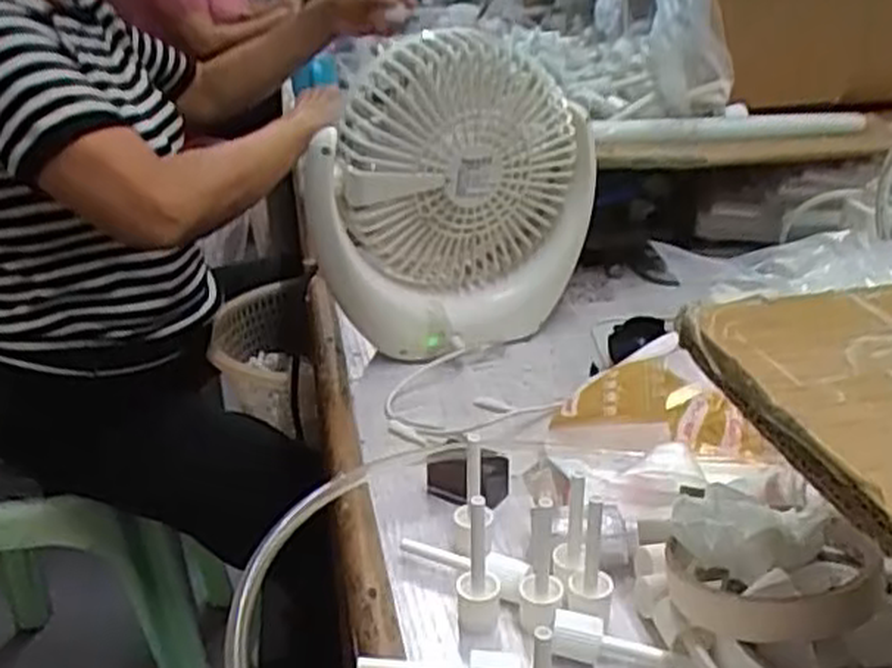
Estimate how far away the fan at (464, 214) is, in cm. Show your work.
Opposite edges: (446, 28), (446, 353)
Actual size ≈ 21.8 cm
Apparent size = 353 - 28 = 325 px
Focal length ≈ 870 px
Distance = focal length · actual size / apparent size = 870 · 21.8 / 325 = 58.4 cm
